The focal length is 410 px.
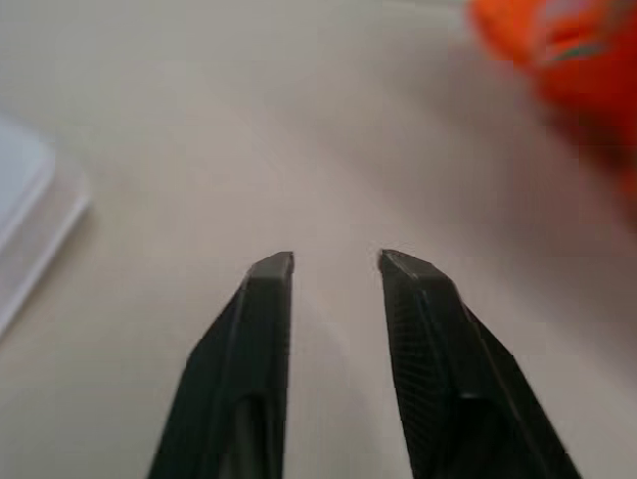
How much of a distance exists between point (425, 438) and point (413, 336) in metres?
0.02

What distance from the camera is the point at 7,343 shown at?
12.8cm

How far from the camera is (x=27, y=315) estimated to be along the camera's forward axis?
0.13 m

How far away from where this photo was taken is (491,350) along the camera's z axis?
63mm

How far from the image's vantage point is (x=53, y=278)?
140 millimetres

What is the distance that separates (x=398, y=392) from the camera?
0.270ft

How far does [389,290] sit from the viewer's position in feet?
0.30

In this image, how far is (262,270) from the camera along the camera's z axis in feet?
0.27

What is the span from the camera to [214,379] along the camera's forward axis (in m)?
0.06

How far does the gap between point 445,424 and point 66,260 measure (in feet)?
0.46

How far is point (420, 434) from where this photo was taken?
0.225ft

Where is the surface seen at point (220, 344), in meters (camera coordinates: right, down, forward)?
(-0.016, 0.017, 0.064)

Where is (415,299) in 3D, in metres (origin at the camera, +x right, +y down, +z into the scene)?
(0.017, 0.011, 0.071)

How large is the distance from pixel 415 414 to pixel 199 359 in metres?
0.04

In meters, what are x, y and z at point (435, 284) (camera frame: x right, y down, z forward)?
(0.021, 0.008, 0.072)
